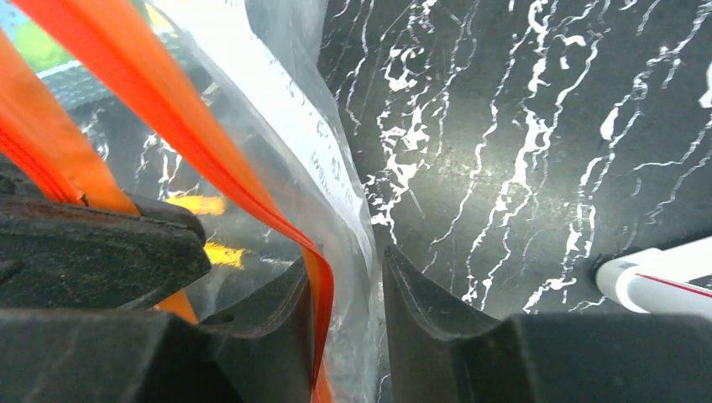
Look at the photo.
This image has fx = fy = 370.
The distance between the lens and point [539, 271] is 313 millimeters.
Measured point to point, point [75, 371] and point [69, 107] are 514 millimeters apart.
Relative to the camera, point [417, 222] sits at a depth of 336 millimeters.
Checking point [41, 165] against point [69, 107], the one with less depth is point [41, 165].
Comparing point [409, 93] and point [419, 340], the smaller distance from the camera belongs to point [419, 340].
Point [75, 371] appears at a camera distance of 31 millimeters.
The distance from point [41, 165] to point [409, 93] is 308 millimeters.
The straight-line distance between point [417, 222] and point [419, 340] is 264 millimeters.
